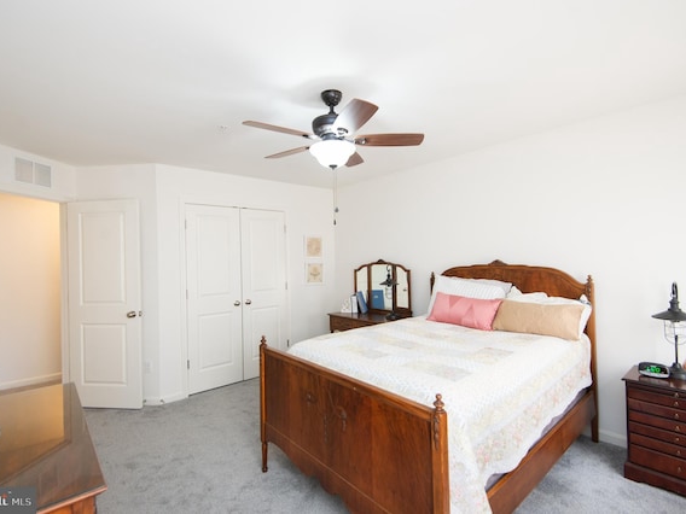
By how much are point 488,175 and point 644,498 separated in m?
2.58

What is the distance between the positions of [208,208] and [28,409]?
2876 millimetres

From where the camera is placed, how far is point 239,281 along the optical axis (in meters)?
4.29

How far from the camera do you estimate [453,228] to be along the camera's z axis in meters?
3.76

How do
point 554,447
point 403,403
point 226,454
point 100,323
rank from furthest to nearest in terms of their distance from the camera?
point 100,323 > point 226,454 > point 554,447 > point 403,403

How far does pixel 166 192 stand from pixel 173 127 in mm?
1196

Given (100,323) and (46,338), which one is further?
(46,338)

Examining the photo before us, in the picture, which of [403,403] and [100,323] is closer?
[403,403]

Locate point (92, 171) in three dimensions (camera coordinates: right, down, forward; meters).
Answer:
(-2.62, -0.89, 3.72)

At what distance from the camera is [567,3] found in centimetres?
152

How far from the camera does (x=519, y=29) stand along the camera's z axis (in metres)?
1.68

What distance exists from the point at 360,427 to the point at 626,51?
237 centimetres

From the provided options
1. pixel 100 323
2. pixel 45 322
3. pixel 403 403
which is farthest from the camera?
pixel 45 322

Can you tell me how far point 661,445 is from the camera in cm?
217

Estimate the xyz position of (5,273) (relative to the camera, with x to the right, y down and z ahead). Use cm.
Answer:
(-385, 19, 405)

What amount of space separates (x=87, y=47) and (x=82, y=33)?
119 millimetres

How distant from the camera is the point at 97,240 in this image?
142 inches

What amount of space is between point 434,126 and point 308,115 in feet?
3.33

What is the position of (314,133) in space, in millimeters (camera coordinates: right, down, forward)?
(-173, -750, 2170)

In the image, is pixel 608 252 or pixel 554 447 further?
pixel 608 252

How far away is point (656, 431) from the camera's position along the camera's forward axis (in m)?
2.19

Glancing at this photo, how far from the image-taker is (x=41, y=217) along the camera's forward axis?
4.33m

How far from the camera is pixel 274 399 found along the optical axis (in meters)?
2.40
